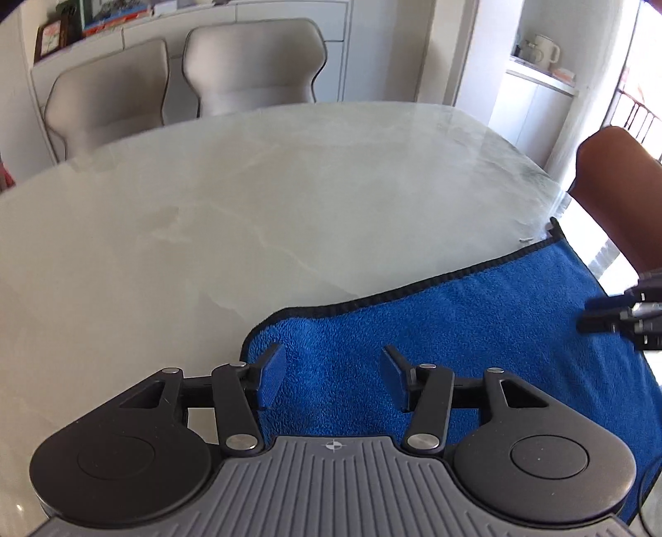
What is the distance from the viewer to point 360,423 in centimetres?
16.4

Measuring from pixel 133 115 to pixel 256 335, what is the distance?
3.074 feet

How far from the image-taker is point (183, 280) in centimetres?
22.4

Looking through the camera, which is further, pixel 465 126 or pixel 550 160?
pixel 550 160

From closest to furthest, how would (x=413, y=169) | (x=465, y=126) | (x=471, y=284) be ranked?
1. (x=471, y=284)
2. (x=413, y=169)
3. (x=465, y=126)

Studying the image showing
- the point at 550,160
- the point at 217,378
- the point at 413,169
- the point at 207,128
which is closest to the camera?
the point at 217,378

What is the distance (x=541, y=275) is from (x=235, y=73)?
978mm

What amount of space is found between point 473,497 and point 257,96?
3.561 ft

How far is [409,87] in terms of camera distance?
1.21 m

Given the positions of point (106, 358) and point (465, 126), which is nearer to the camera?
point (106, 358)

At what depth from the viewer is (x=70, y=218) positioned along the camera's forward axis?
10.25 inches

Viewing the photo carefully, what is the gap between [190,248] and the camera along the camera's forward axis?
245 millimetres

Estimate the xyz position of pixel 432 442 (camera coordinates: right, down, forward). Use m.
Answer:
(0.023, 0.037, 0.061)

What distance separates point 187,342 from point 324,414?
103 millimetres

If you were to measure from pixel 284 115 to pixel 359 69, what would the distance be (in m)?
0.92

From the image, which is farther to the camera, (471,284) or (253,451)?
(471,284)

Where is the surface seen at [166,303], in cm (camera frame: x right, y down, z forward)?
(-12.5, 1.8, 20.9)

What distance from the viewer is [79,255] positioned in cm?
23.0

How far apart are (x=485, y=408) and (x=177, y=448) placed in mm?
79

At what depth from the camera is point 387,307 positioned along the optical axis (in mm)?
217

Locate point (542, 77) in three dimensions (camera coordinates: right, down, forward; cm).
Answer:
(118.9, -114.9, 116.7)

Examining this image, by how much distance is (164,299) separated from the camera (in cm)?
21.1

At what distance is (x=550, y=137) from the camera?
1.57 meters
